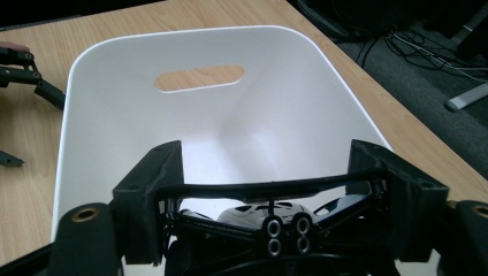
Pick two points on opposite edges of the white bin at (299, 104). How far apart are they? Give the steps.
Actual size ~ 18.7 cm
Edges: (60, 145), (342, 79)
Size in the image = sqrt((342 - 60)**2 + (145 - 79)**2) = 290 px
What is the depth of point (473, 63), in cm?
154.1
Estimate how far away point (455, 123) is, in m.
1.269
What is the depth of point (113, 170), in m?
0.218
